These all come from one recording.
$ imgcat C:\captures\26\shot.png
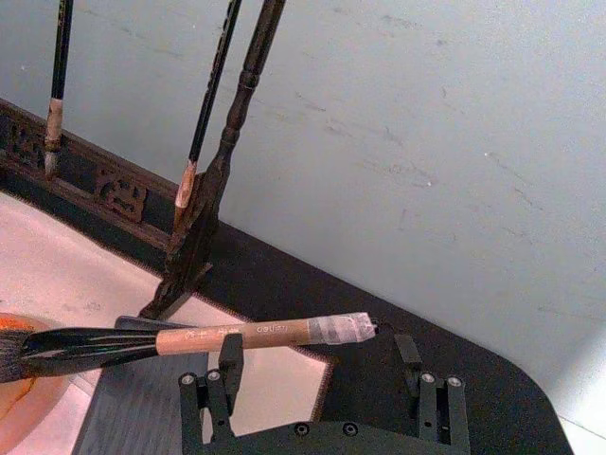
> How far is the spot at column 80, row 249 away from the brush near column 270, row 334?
about 244mm
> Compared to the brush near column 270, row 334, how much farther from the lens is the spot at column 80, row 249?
about 151mm
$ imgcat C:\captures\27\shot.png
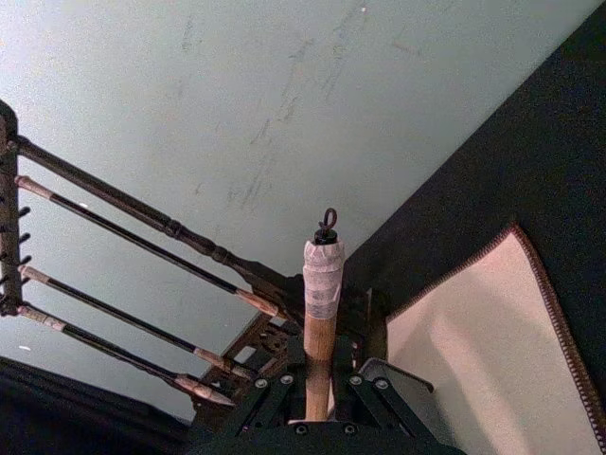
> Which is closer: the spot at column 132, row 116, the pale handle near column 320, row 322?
the pale handle near column 320, row 322
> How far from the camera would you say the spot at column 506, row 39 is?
about 313mm
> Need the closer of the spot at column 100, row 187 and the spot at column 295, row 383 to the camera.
the spot at column 295, row 383
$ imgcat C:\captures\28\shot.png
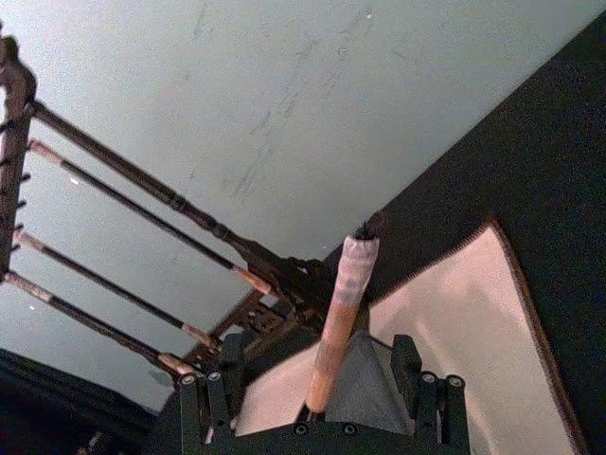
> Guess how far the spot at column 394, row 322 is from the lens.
about 316mm
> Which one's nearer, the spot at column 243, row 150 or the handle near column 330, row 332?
the handle near column 330, row 332
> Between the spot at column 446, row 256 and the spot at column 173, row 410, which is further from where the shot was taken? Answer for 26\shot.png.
the spot at column 446, row 256
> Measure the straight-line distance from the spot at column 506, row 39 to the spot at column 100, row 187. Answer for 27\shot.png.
about 348mm
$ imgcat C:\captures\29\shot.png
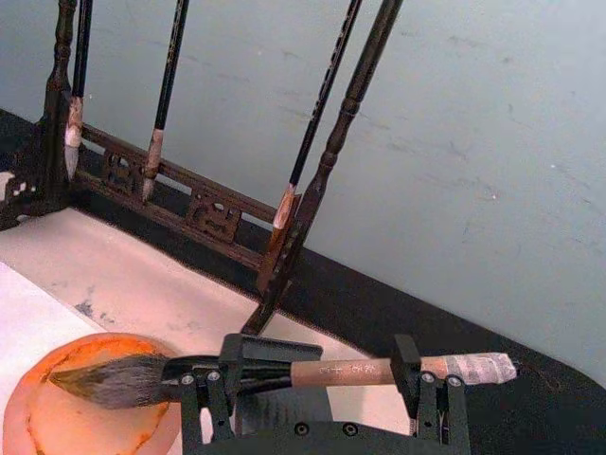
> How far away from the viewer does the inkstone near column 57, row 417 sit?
about 200mm
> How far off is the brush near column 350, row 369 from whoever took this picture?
about 179mm
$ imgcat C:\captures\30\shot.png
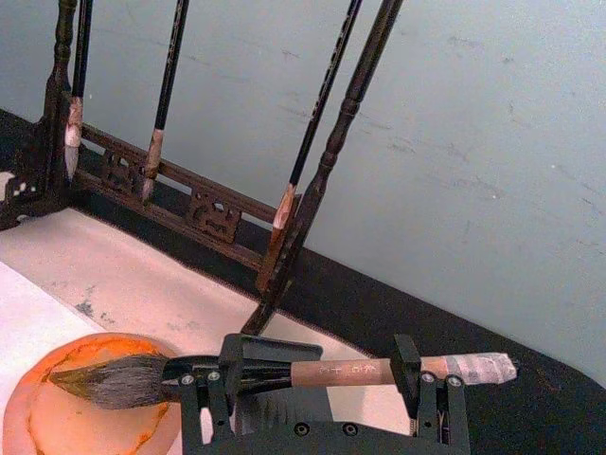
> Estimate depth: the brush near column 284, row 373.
about 162mm
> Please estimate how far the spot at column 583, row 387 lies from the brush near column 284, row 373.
about 427mm
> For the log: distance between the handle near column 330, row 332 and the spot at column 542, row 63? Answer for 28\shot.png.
about 332mm
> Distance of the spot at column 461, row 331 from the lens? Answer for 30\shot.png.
about 438mm
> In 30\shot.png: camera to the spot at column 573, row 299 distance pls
about 429mm
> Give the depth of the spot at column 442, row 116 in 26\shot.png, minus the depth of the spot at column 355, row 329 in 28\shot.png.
53mm
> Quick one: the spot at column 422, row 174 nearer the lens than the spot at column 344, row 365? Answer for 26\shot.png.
no
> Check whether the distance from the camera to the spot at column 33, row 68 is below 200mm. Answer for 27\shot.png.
no
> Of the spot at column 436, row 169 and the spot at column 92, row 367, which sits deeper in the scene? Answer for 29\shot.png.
the spot at column 436, row 169
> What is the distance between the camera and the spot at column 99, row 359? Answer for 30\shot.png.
about 237mm
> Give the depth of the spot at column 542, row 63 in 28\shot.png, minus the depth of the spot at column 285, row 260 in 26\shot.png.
-122mm
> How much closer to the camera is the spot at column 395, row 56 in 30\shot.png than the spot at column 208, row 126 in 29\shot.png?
92mm
